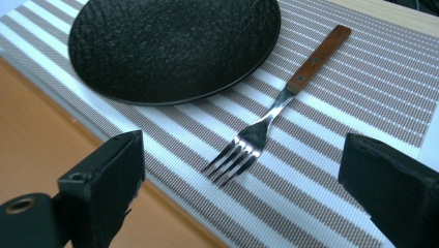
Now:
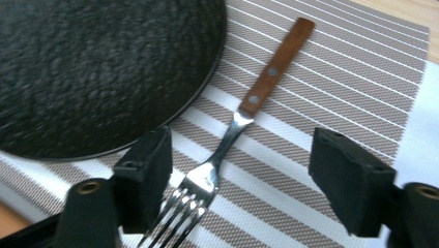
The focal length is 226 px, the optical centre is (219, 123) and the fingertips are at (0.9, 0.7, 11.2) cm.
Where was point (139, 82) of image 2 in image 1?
[206, 60]
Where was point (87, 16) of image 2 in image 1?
[168, 15]
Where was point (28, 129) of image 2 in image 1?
[121, 83]
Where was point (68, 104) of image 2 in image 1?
[151, 72]
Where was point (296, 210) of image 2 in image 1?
[333, 169]
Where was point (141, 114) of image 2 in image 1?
[209, 80]
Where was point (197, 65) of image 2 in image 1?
[255, 50]
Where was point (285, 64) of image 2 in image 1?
[325, 57]
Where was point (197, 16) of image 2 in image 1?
[255, 18]
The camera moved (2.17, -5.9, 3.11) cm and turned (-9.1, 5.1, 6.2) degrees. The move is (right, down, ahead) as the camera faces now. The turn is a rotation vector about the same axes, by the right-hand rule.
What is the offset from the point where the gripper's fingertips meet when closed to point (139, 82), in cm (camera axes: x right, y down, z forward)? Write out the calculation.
Match in image 1: (206, 60)
Lens distortion: small
With the camera's turn undone = (206, 60) rotated by (9.1, -5.1, -6.2) degrees = (175, 21)
Parallax in y = 21 - 82 = -61 px
Pixels from centre = 21 - 123 = -102 px
Depth = (focal length · move down - pixels from centre · move ahead) / parallax = (226 · (-5.9) - (-102) · 3.11) / (-61) = (-1333.4 - (-317.22)) / (-61) = -1016.18 / (-61) = 16.7 cm
Right of the camera = (x - centre x) · depth / focal length = (139 - 219) · 16.7 / 226 = -5.9 cm
Down from the camera = (y - centre y) · depth / focal length = (82 - 123) · 16.7 / 226 = -3.0 cm
Offset = (right, down, depth) - fingertips = (-5.9, -3.0, 16.7) - (0.9, 0.7, 11.2) = (-6.8, -3.7, 5.5) cm
Would the fingertips close on that exact spot? no
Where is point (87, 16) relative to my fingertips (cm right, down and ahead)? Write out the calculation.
Match in image 1: (168, 15)
Lens distortion: small
With the camera's turn undone = (168, 15) rotated by (9.1, -5.1, -6.2) degrees = (125, -29)
Parallax in y = -29 - 16 = -45 px
Pixels from centre = -29 - 123 = -152 px
Depth = (focal length · move down - pixels from centre · move ahead) / parallax = (226 · (-5.9) - (-152) · 3.11) / (-45) = (-1333.4 - (-472.72)) / (-45) = -860.68 / (-45) = 19.1 cm
Right of the camera ≈ -11.3 cm
Down from the camera ≈ -9.2 cm
Offset = (right, down, depth) - fingertips = (-11.3, -9.2, 19.1) - (0.9, 0.7, 11.2) = (-12.2, -9.9, 7.9) cm
Would the fingertips close on that exact spot? no
